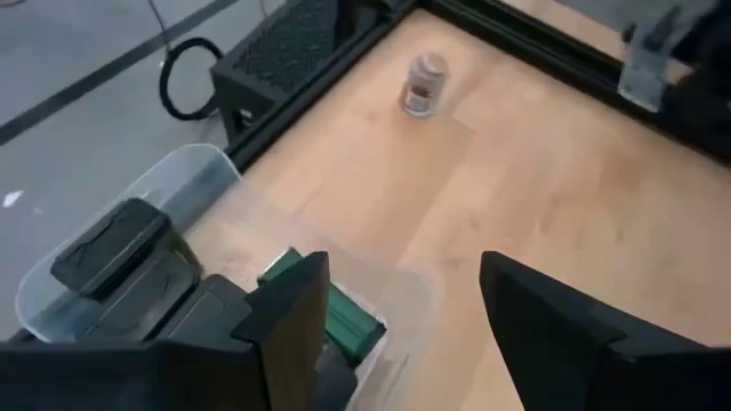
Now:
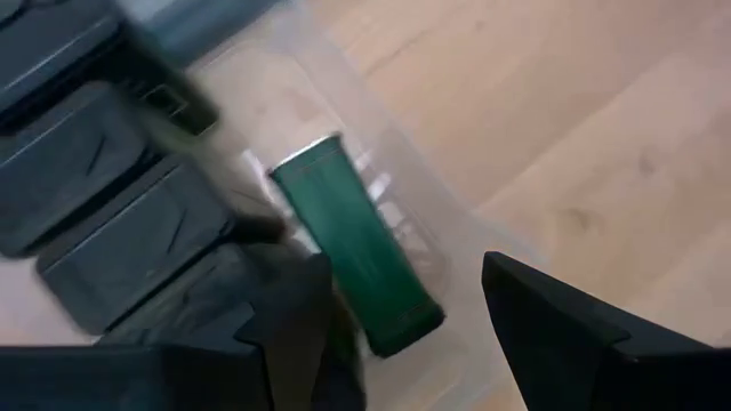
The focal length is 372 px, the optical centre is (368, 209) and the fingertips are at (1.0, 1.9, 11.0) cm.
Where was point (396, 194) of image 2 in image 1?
[337, 276]
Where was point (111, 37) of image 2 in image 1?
[163, 225]
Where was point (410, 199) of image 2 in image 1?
[347, 277]
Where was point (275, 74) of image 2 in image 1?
[235, 233]
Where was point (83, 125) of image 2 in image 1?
[156, 273]
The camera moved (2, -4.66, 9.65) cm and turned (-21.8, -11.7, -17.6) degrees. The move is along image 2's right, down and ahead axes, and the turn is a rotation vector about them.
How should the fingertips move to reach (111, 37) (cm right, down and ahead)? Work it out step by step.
In image 1: (163, 225)
Lens distortion: small
Corrected for the turn = (163, 225) rotated by (21.8, 11.7, 17.6) degrees = (266, 32)
Shift in x = 266 - 111 = 155 px
Pixels from centre = 266 - 368 = -102 px
Depth = (focal length · move right - pixels from centre · move ahead) / shift = (372 · 2 - (-102) · 9.65) / 155 = (744 - (-984.3)) / 155 = 1728.3 / 155 = 11.2 cm
Right of the camera ≈ -7.9 cm
Down from the camera ≈ -5.3 cm
From the fingertips = (right, down, depth) - fingertips = (-7.9, -5.3, 11.2) - (1.0, 1.9, 11.0) = (-8.9, -7.2, 0.2) cm
Would the fingertips close on that exact spot? no
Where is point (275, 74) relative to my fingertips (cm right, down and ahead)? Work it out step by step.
In image 1: (235, 233)
Lens distortion: small
Corrected for the turn = (235, 233) rotated by (21.8, 11.7, 17.6) degrees = (331, 60)
Shift in x = 331 - 275 = 56 px
Pixels from centre = 331 - 368 = -37 px
Depth = (focal length · move right - pixels from centre · move ahead) / shift = (372 · 2 - (-37) · 9.65) / 56 = (744 - (-357.05)) / 56 = 1101.05 / 56 = 19.7 cm
Right of the camera = (x - centre x) · depth / focal length = (275 - 368) · 19.7 / 372 = -4.9 cm
Down from the camera = (y - centre y) · depth / focal length = (74 - 209) · 19.7 / 372 = -7.1 cm
From the fingertips = (right, down, depth) - fingertips = (-4.9, -7.1, 19.7) - (1.0, 1.9, 11.0) = (-5.9, -9.0, 8.7) cm
Would the fingertips close on that exact spot? no
